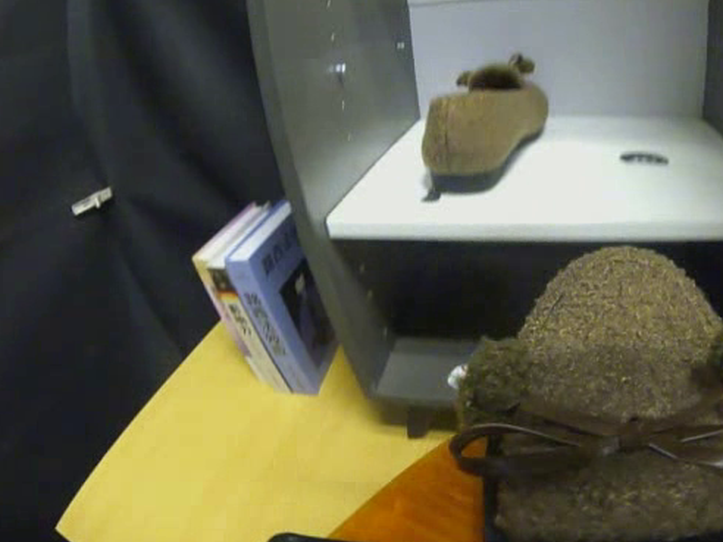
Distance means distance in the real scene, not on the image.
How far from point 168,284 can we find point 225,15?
0.689 meters

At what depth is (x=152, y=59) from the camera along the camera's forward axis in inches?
32.04

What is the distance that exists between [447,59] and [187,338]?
3.302 feet

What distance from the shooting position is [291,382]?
653 millimetres

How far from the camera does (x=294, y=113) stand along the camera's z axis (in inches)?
12.65

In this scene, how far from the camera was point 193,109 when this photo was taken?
2.839 ft

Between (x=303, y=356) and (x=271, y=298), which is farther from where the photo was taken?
(x=303, y=356)

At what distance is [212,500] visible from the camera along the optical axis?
20.62 inches

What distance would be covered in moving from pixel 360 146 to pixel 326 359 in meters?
0.392

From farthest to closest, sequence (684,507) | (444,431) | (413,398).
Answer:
(444,431), (413,398), (684,507)

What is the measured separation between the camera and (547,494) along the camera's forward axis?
0.088 metres

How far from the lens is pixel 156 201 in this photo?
100.7cm

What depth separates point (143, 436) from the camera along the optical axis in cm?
63.4

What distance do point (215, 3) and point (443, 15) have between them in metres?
0.505

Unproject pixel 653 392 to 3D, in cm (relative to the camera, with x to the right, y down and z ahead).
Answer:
(6.8, 3.7, 9.9)

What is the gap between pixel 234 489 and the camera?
534mm

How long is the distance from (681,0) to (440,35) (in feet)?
0.923

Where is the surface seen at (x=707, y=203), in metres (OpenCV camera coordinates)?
(0.247, -0.054, 0.280)

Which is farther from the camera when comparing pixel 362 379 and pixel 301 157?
pixel 362 379

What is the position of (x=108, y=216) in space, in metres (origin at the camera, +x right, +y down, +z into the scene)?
(-0.596, -0.119, 0.990)

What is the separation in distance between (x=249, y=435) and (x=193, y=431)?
0.310 ft

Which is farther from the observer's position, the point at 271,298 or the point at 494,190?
the point at 271,298

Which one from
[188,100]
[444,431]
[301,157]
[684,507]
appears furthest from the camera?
[188,100]
